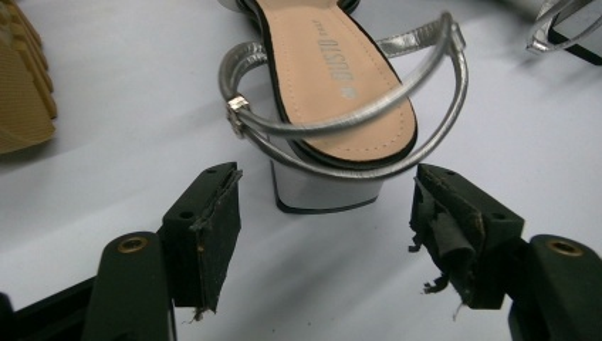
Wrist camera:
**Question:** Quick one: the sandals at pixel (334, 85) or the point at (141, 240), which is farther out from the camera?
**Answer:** sandals at pixel (334, 85)

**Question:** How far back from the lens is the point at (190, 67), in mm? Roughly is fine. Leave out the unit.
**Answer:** 184

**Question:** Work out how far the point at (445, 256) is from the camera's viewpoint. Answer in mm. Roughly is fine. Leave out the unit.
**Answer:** 78

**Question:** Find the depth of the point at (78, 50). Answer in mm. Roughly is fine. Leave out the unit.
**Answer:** 181

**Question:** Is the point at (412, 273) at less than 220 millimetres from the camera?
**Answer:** yep

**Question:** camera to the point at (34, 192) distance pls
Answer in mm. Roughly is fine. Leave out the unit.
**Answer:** 136

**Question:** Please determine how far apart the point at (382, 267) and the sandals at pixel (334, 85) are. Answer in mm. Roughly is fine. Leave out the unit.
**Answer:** 82

